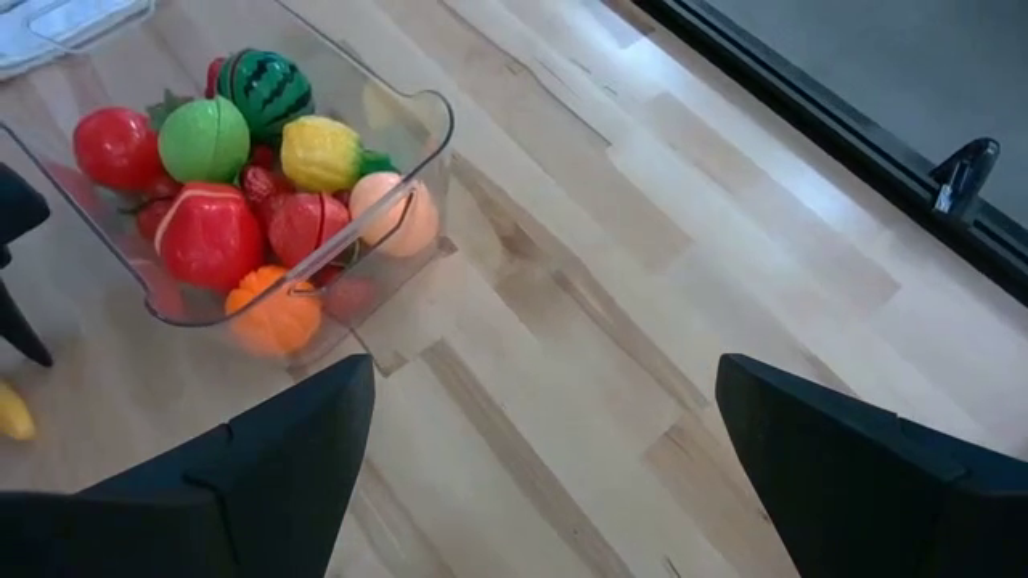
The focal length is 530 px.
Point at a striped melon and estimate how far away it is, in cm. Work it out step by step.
Location: (262, 81)
Edges: (236, 53), (290, 119)
Span in pixels = √((290 − 236)² + (119 − 53)²) = 85 px
Actual span ≈ 5.3 cm
Distance = focal length × actual span / span in pixels = 530 × 5.3 / 85 = 33.0 cm
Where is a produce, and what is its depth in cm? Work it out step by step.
Location: (209, 241)
Edges: (170, 211), (257, 266)
Span in pixels = √((257 − 170)² + (266 − 211)²) = 103 px
Actual span ≈ 5.5 cm
Distance = focal length × actual span / span in pixels = 530 × 5.5 / 103 = 28.3 cm
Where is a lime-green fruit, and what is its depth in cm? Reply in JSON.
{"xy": [204, 134], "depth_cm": 31.2}
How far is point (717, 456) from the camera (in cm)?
29.9
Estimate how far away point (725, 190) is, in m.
0.381
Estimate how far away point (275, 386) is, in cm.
31.0
